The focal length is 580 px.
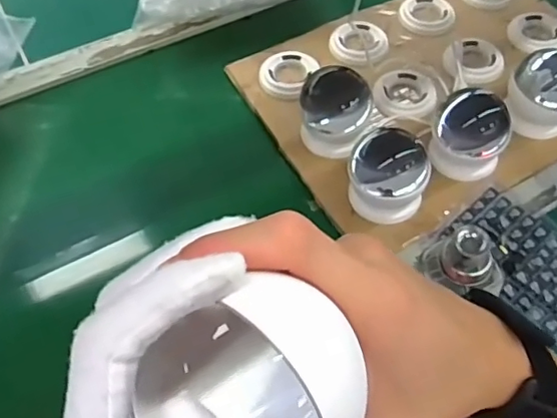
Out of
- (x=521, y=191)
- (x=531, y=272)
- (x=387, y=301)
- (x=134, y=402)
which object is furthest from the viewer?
(x=521, y=191)

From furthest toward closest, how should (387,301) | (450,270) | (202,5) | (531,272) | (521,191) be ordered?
(202,5)
(521,191)
(531,272)
(450,270)
(387,301)

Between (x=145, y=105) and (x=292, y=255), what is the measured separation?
63.4cm

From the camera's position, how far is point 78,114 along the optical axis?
77.3cm

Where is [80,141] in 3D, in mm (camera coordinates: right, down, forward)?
(-262, -90, 793)

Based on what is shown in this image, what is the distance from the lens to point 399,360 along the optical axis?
0.685 feet

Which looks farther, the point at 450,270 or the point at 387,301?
the point at 450,270

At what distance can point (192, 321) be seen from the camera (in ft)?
0.608

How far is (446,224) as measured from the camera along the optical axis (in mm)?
568

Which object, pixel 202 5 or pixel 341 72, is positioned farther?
pixel 202 5

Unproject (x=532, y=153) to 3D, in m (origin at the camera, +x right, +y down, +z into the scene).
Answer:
(0.278, -0.060, 0.613)

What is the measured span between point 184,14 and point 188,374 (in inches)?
23.49

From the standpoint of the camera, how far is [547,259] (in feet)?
1.755

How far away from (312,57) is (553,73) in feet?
0.906

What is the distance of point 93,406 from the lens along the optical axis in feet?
0.562

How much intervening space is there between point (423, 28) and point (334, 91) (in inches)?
8.92

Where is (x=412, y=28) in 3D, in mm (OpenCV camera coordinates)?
(175, -236, 741)

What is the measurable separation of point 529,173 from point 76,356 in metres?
0.536

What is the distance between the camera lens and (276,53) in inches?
28.42

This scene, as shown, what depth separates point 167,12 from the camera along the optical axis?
0.695 meters

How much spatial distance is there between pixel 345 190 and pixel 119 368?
44.3 cm

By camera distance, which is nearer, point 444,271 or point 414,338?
point 414,338

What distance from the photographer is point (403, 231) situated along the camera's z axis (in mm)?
570
